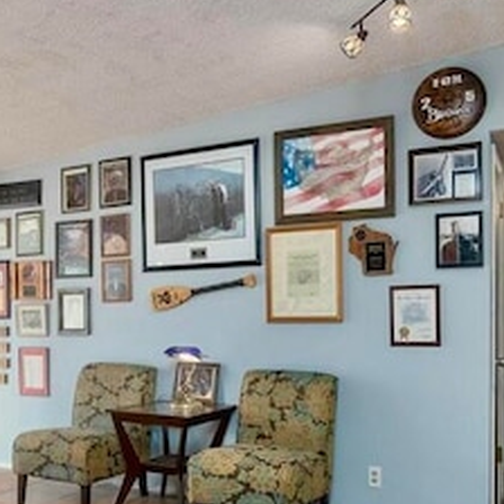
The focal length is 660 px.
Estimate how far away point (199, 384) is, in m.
4.363
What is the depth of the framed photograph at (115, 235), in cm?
479.7
